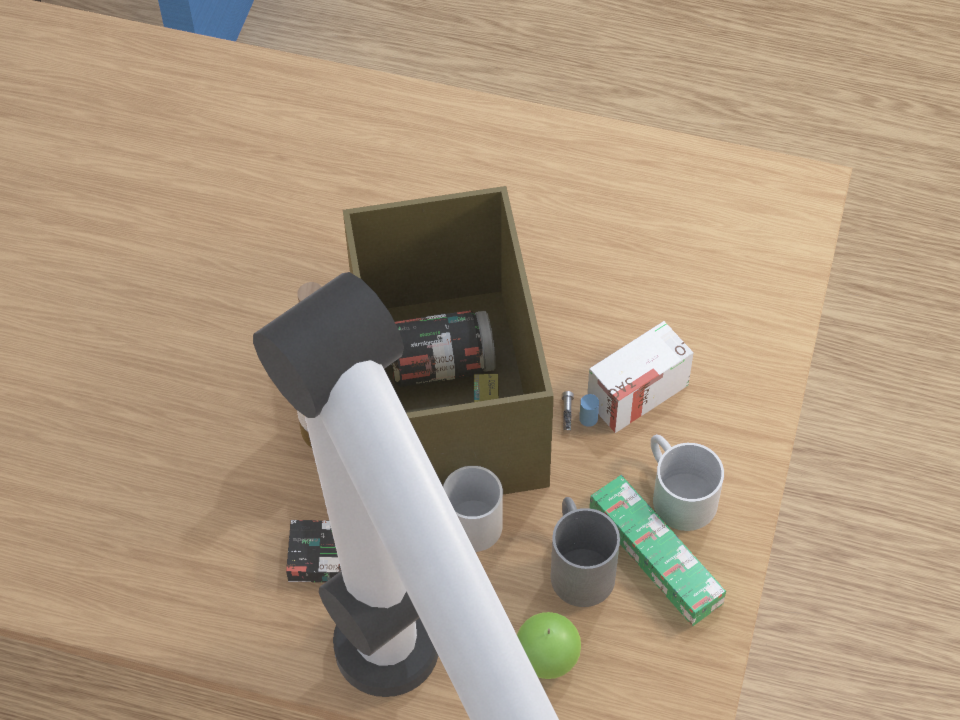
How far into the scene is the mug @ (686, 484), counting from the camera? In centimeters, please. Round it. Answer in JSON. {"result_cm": 239}
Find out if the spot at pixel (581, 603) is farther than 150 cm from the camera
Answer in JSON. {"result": true}
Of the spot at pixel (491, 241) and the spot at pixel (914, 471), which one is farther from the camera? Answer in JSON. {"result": "spot at pixel (914, 471)"}
